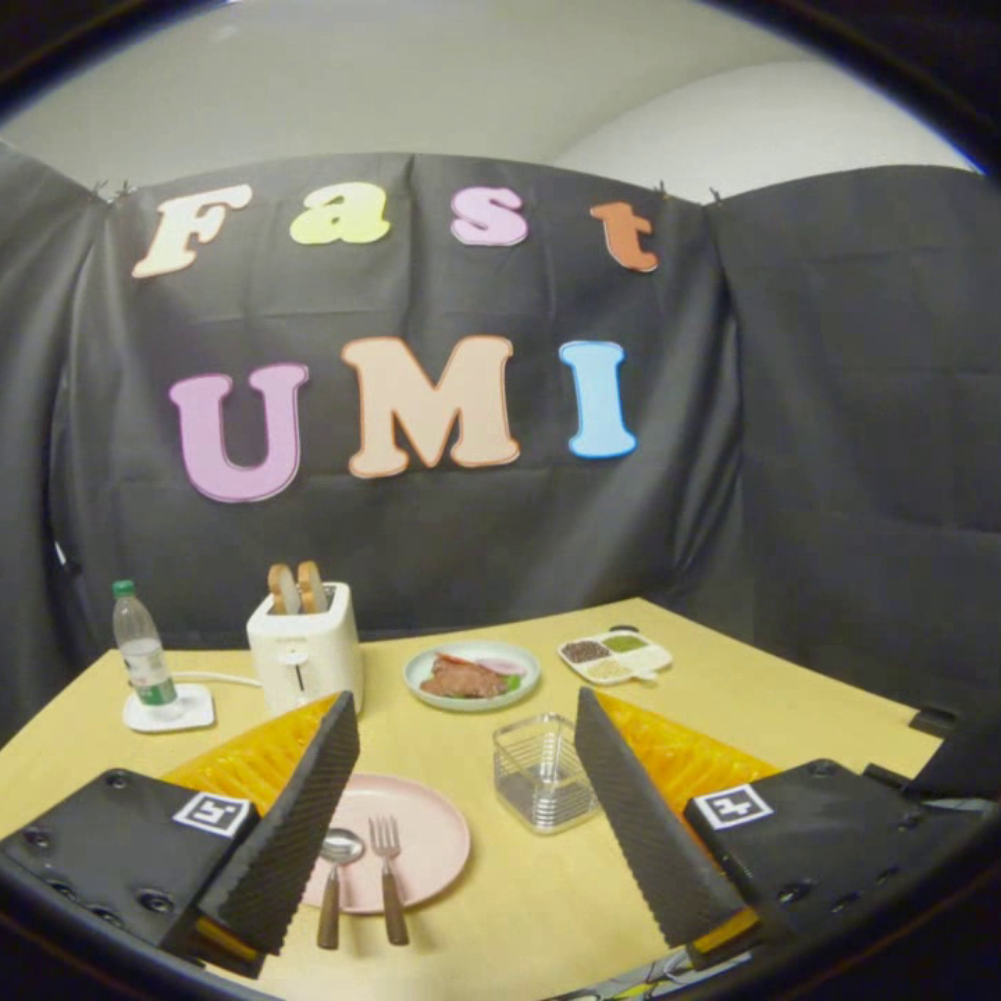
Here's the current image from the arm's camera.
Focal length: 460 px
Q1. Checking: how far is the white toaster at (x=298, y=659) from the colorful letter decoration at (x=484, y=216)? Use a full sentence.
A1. Measured in 3D, the distance from the white toaster at (x=298, y=659) to the colorful letter decoration at (x=484, y=216) is 111.5 cm.

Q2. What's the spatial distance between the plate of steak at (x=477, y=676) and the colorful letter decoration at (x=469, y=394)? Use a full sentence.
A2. distance from the plate of steak at (x=477, y=676) to the colorful letter decoration at (x=469, y=394) is roughly 62.9 cm

